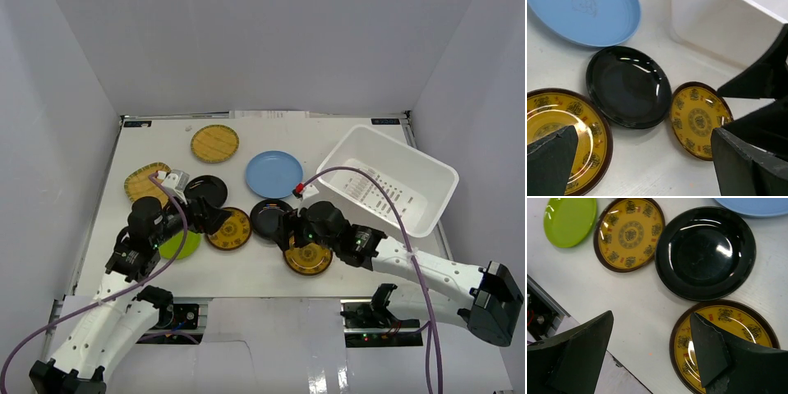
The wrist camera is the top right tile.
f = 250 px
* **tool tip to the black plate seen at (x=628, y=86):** 27 centimeters.
